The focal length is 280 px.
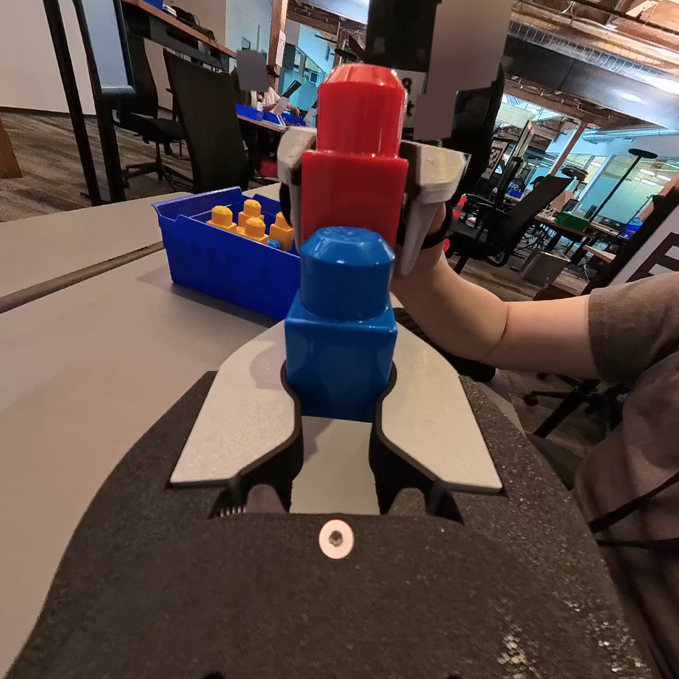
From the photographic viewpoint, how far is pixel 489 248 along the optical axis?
209.0cm

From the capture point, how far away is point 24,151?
2578 mm

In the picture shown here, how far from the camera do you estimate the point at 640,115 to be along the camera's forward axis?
4437 millimetres

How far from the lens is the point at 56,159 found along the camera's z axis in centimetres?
262.6

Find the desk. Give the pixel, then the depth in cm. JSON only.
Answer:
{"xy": [92, 349], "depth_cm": 27.4}

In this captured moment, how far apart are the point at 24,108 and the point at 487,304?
19.170 feet

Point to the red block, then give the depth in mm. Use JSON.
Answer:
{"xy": [354, 184], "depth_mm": 87}

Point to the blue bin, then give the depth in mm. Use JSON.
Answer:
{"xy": [227, 264], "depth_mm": 359}

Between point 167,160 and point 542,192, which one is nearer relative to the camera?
point 542,192

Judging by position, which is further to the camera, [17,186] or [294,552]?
[17,186]

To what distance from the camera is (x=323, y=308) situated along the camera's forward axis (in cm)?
7.6

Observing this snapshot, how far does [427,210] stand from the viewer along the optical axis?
0.383 ft

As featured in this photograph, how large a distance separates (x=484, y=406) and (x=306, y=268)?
0.209 feet

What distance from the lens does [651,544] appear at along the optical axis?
236mm

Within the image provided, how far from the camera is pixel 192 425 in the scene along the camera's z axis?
0.243 feet

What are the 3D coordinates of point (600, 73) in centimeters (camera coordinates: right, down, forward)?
(387.1, -394.9, 422.8)

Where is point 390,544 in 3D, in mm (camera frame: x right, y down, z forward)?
(9, 35, 49)

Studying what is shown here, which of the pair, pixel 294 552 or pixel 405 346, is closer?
pixel 294 552

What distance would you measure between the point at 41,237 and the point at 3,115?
510.7 cm

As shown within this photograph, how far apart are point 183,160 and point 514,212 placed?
4.053 metres
